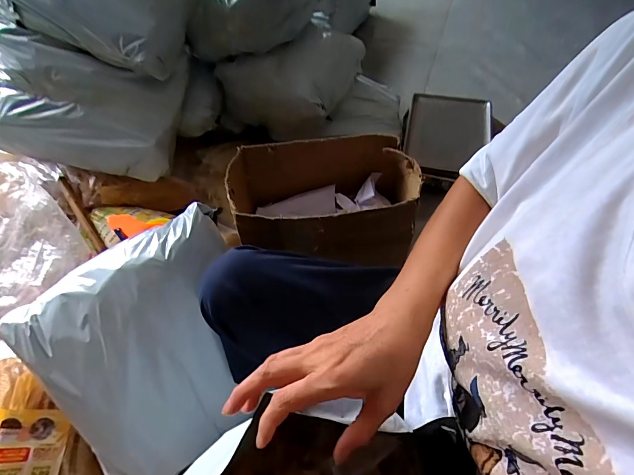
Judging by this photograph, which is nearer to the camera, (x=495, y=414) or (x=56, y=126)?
(x=495, y=414)

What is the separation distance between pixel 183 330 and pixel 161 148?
1.692 ft

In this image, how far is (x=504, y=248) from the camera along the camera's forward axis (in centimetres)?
25.7

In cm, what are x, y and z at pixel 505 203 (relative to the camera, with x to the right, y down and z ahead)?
(15.3, -2.7, 29.4)

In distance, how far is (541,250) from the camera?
22.5 centimetres

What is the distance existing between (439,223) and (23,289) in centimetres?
81.9

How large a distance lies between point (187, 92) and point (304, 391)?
2.854 ft

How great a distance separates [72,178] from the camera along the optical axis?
90.2 centimetres

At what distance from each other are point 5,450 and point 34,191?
0.514 m

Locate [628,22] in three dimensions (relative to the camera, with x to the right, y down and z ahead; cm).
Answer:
(19.2, -13.3, 22.3)

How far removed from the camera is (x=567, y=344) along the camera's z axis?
0.195 metres

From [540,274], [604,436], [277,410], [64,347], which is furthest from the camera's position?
[64,347]

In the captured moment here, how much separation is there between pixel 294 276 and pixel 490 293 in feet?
0.801

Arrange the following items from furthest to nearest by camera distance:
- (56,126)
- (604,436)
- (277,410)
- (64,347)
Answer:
(56,126) → (64,347) → (277,410) → (604,436)

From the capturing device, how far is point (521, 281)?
0.236 metres

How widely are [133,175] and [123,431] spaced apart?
1.951 ft

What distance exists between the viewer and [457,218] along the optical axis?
37.2 centimetres

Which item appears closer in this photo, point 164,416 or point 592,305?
point 592,305

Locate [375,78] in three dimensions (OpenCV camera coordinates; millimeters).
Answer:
(214, -580, 1331)

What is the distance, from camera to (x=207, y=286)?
0.444 m

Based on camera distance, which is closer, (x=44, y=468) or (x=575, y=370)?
(x=575, y=370)

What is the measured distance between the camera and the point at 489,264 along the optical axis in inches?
10.60

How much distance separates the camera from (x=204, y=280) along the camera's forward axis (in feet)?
1.492
